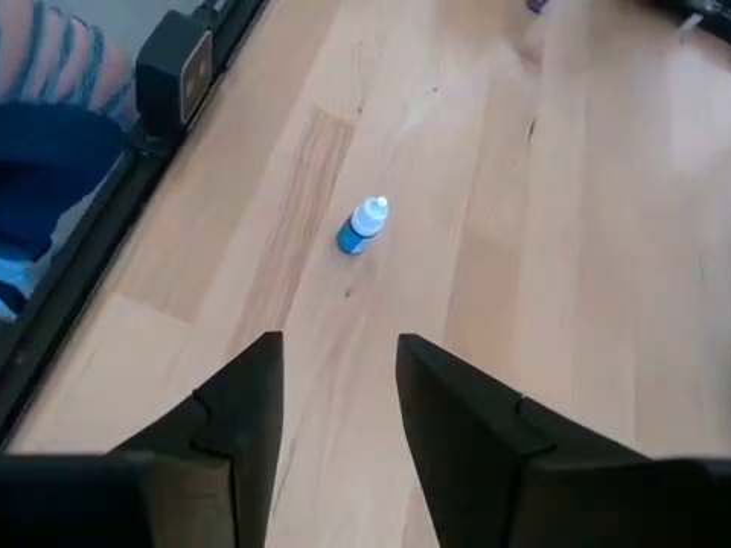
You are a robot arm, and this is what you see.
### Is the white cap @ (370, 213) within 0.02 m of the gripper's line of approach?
No.

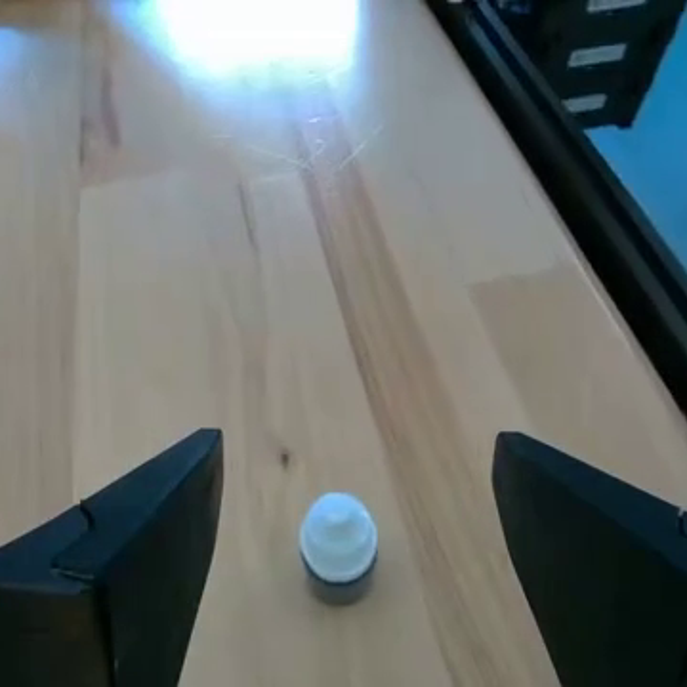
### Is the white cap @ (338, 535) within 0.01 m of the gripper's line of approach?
No.

